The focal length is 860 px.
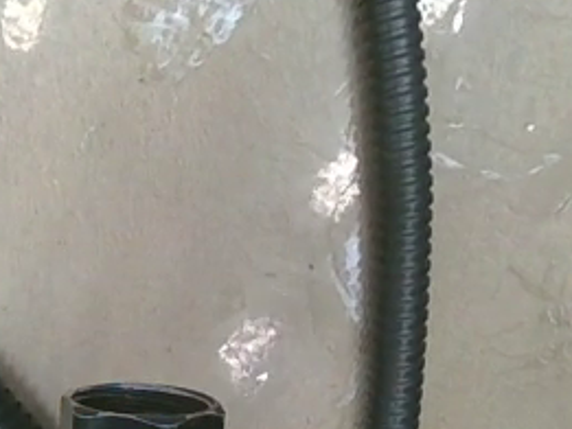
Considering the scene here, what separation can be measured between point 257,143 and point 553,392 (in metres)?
0.104

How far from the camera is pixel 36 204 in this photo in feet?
0.654

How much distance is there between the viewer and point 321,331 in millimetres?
217

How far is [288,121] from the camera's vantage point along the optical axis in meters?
0.208

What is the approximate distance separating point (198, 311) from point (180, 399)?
88 mm

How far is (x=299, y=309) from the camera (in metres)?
0.215

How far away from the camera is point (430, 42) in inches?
8.31

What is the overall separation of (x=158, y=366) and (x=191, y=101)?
0.214 feet

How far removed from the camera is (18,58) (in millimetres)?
194

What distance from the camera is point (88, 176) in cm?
20.1

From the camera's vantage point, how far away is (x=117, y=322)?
207mm

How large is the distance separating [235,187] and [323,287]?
0.034 metres

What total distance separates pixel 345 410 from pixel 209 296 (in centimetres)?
4.7

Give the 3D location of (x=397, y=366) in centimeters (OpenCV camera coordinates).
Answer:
(2.8, 3.8, 21.4)

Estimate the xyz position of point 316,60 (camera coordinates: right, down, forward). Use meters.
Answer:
(0.006, -0.035, 0.207)

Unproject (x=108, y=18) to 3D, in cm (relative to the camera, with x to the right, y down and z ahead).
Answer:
(-4.0, -4.4, 19.6)

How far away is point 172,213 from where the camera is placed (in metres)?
0.206

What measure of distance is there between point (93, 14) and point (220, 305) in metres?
0.074
